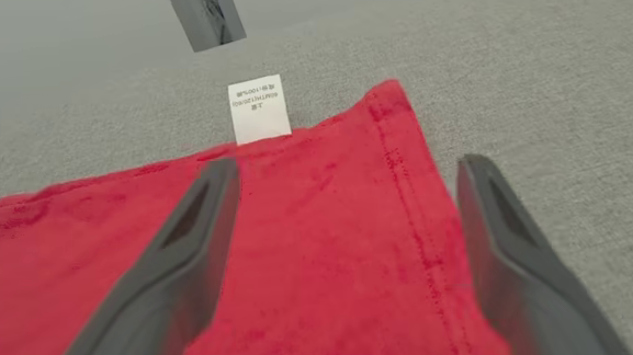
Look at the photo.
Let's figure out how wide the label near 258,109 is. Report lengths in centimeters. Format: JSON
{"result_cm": 2.5}
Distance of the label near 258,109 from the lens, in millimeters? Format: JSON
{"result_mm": 245}
